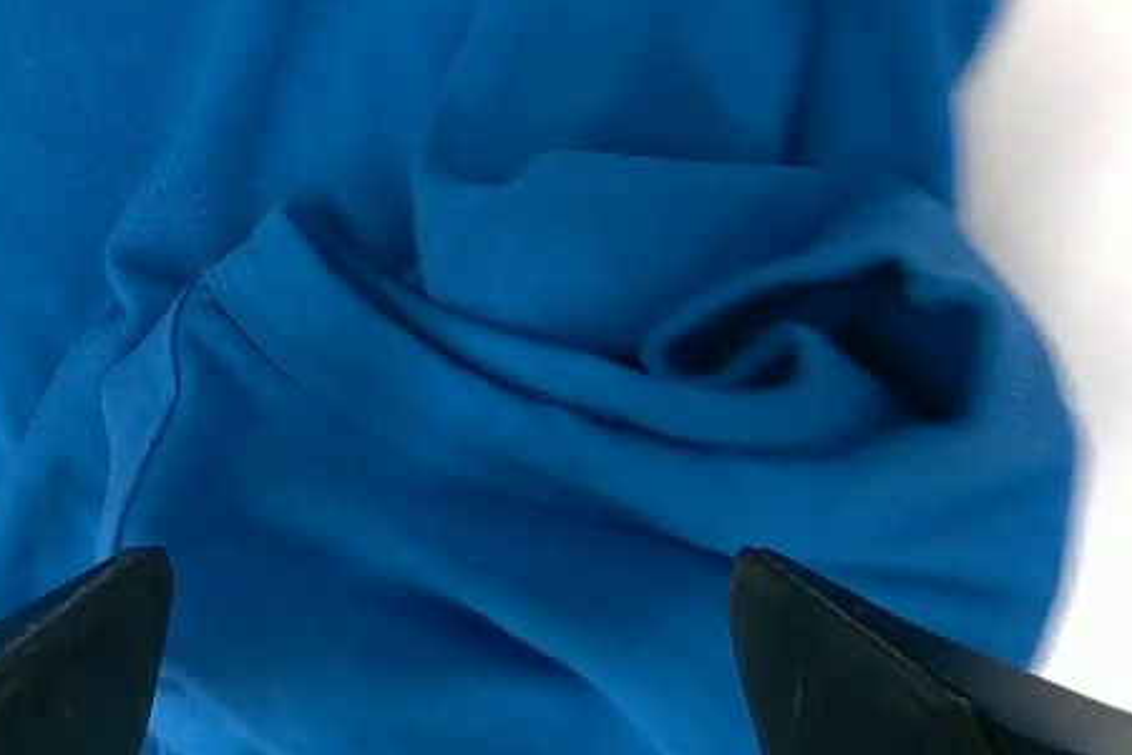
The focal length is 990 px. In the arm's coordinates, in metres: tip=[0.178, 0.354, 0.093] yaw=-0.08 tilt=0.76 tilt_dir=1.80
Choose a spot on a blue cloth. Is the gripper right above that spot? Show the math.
Blue cloth: at (423, 232)
Spot straight below the gripper: (515, 508)
Error right in the image ≈ -0.021 m
Error up in the image ≈ 0.054 m
Image right, in the arm's axes = (cos(yaw), sin(yaw)) = (cos(-0.08), sin(-0.08)) = (0.997, -0.080)
Image up, in the arm's axes = (-sin(yaw), cos(yaw)) = (0.080, 0.997)
Move = error right × image right + error up × image up = -0.021 × (0.997, -0.080) + 0.054 × (0.080, 0.997) = (-0.017, 0.056) m
New position = tip + move = (0.178, 0.354) + (-0.017, 0.056) = (0.161, 0.410) m
Length of the move = √((-0.017)² + 0.056²) = 0.059 m
Lined up (within 0.02 m)? 0.059 ≥ 0.02, so no
